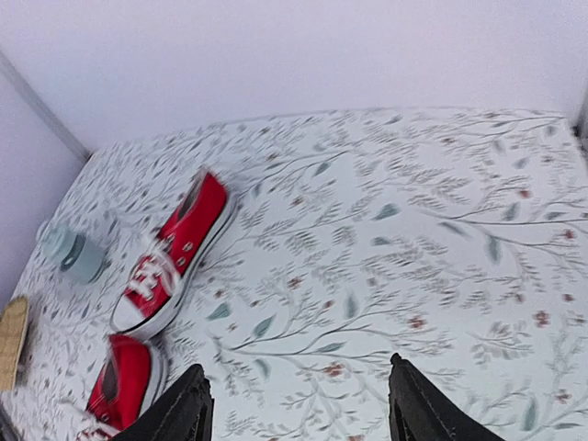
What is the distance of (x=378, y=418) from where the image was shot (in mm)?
229

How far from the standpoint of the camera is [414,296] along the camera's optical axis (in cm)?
28.1

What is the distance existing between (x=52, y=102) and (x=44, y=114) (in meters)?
0.042

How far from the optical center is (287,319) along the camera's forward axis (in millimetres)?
312

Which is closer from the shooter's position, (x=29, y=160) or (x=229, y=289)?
(x=229, y=289)

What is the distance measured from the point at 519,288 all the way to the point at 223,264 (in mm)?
334

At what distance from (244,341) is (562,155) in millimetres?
451

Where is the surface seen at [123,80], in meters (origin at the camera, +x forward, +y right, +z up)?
(0.550, -0.363, 0.292)

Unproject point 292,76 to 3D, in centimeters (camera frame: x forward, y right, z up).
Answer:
(46.5, -0.5, 22.6)

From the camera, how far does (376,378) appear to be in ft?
0.823

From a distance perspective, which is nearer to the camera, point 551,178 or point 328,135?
point 551,178

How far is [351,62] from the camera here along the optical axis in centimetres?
41.8

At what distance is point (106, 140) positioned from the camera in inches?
29.31

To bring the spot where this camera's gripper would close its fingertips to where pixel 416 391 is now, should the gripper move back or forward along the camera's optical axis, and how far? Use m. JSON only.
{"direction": "back", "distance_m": 0.023}

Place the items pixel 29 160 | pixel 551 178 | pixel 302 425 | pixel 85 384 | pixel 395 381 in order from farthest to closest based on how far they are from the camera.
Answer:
pixel 29 160, pixel 85 384, pixel 551 178, pixel 302 425, pixel 395 381

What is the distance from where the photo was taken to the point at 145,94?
568 mm

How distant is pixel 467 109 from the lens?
0.390 metres

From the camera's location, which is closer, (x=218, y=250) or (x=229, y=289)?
(x=229, y=289)

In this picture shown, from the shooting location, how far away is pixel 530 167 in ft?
1.002

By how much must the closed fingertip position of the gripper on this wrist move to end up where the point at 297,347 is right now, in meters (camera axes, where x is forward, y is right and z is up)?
(0.198, 0.000, -0.075)

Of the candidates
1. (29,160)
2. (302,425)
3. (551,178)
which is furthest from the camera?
(29,160)

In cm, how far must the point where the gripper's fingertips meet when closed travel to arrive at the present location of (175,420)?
4.3

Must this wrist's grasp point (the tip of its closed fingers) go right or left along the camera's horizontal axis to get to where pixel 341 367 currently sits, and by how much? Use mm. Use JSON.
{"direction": "right", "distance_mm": 41}

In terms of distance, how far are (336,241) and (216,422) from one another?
23.6 centimetres

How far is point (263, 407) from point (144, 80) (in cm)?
60.0

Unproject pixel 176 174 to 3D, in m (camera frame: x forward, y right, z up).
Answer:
(0.526, -0.211, 0.079)

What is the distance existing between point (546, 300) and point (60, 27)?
91.7 centimetres
